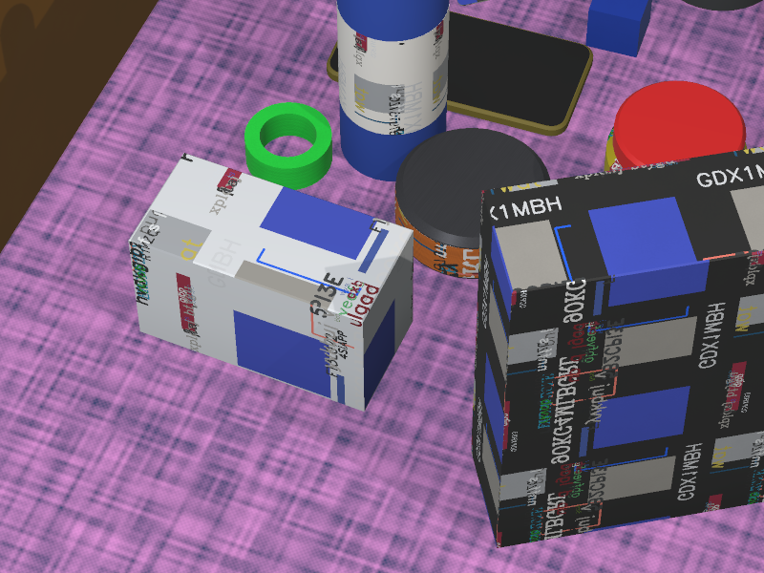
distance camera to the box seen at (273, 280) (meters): 1.32
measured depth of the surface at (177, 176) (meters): 1.36
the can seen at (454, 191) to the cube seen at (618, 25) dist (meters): 0.17
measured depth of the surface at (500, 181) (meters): 1.42
